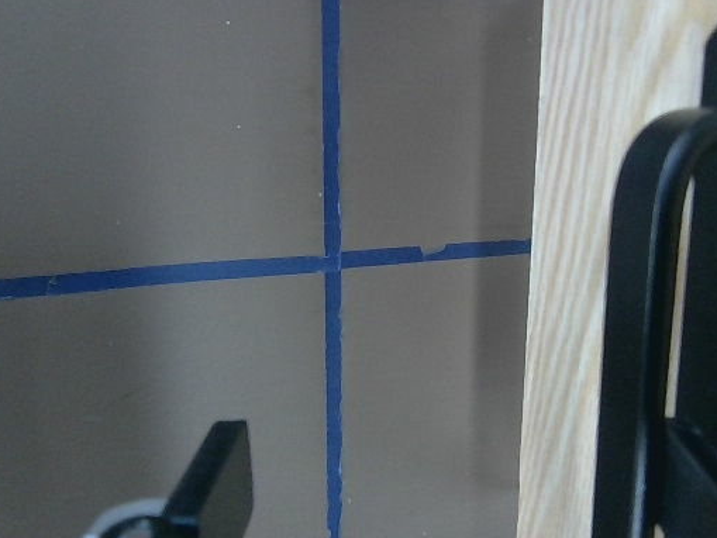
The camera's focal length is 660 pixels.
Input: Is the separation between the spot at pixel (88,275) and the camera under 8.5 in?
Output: Nope.
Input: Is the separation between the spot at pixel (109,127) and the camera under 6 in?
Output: Nope.
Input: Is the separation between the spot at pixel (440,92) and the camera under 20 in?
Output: Yep.
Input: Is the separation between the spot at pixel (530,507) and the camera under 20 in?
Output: Yep.
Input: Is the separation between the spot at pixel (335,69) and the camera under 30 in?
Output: Yep.
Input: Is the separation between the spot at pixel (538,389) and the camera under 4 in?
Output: Nope.
